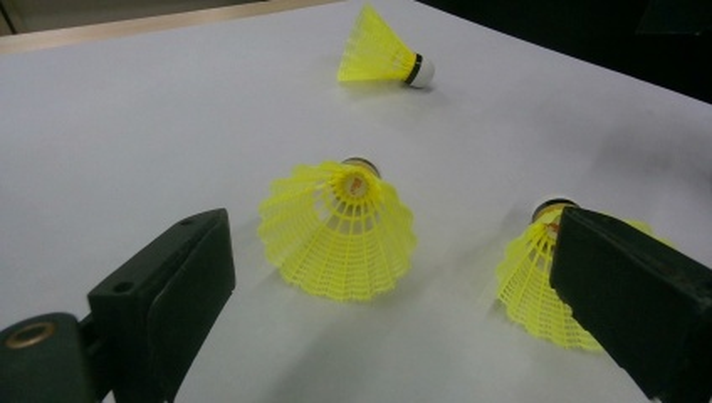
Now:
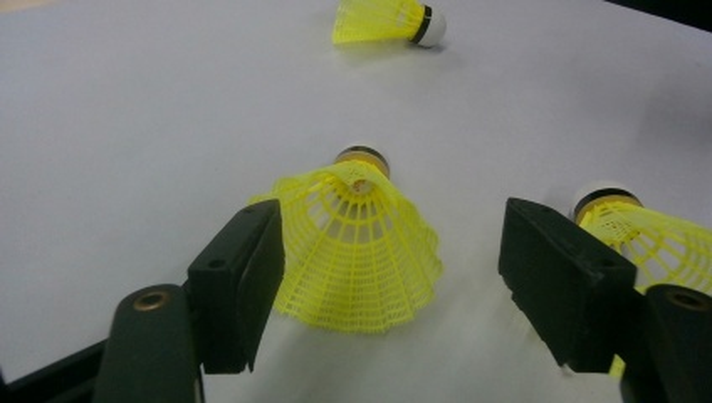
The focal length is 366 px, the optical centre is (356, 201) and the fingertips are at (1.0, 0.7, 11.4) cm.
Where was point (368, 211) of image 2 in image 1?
[361, 210]
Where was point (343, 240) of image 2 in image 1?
[340, 232]
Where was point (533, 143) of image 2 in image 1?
[504, 165]
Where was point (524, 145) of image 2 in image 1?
[497, 166]
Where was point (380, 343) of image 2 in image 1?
[367, 310]
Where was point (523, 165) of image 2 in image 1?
[494, 181]
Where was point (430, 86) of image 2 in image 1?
[419, 118]
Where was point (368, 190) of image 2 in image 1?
[362, 193]
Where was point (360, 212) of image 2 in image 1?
[355, 211]
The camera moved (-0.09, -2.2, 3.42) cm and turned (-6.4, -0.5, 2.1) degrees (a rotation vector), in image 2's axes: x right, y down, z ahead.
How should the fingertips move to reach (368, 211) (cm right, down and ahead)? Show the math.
In image 1: (361, 210)
Lens distortion: small
With the camera's turn undone = (361, 210) rotated by (6.4, 0.5, -2.1) degrees = (364, 169)
Parallax in y = 169 - 211 = -42 px
Pixels from centre = 169 - 201 = -32 px
Depth = (focal length × move down - pixels from centre × move ahead) / parallax = (366 × (-2.2) - (-32) × 3.42) / (-42) = (-805.2 - (-109.44)) / (-42) = -695.76 / (-42) = 16.6 cm
Right of the camera = (x - centre x) × depth / focal length = (368 - 356) × 16.6 / 366 = 0.5 cm
Down from the camera = (y - centre y) × depth / focal length = (211 - 201) × 16.6 / 366 = 0.5 cm
From the fingertips = (right, down, depth) - fingertips = (0.5, 0.5, 16.6) - (1.0, 0.7, 11.4) = (-0.5, -0.2, 5.2) cm
Between the fingers? no
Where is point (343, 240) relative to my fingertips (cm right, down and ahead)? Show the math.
In image 1: (340, 232)
Lens distortion: small
With the camera's turn undone = (340, 232) rotated by (6.4, 0.5, -2.1) degrees = (344, 192)
Parallax in y = 192 - 240 = -48 px
Pixels from centre = 192 - 201 = -9 px
Depth = (focal length × move down - pixels from centre × move ahead) / parallax = (366 × (-2.2) - (-9) × 3.42) / (-48) = (-805.2 - (-30.78)) / (-48) = -774.42 / (-48) = 16.1 cm
Right of the camera = (x - centre x) × depth / focal length = (343 - 356) × 16.1 / 366 = -0.6 cm
Down from the camera = (y - centre y) × depth / focal length = (240 - 201) × 16.1 / 366 = 1.7 cm
From the fingertips = (right, down, depth) - fingertips = (-0.6, 1.7, 16.1) - (1.0, 0.7, 11.4) = (-1.6, 1.0, 4.7) cm
Between the fingers? no
